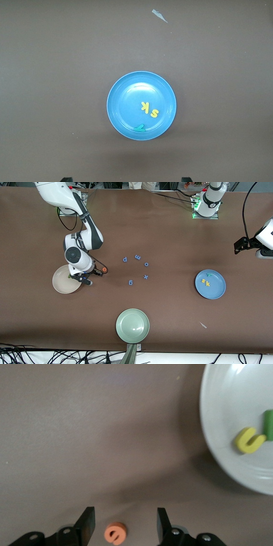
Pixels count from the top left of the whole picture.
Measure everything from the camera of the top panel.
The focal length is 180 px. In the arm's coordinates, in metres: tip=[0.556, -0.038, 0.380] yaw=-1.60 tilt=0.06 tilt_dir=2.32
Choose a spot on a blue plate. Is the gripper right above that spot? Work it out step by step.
Blue plate: pixel (123, 91)
Spot straight below the gripper: (141, 116)
Gap right in the picture: about -0.050 m
Gap up in the picture: about 0.074 m
Picture right, in the arm's axes = (cos(yaw), sin(yaw)) = (cos(-1.60), sin(-1.60)) = (-0.029, -1.000)
Picture up, in the arm's axes = (-sin(yaw), cos(yaw)) = (1.000, -0.029)
Move = gap right * picture right + gap up * picture up = -0.050 * (-0.029, -1.000) + 0.074 * (1.000, -0.029) = (0.075, 0.048) m
Goal = tip + move = (0.556, -0.038) + (0.075, 0.048) = (0.631, 0.010) m
Length of the move = sqrt(0.075^2 + 0.048^2) = 0.089 m
Lined up (within 0.02 m)? 0.089 >= 0.02, so no
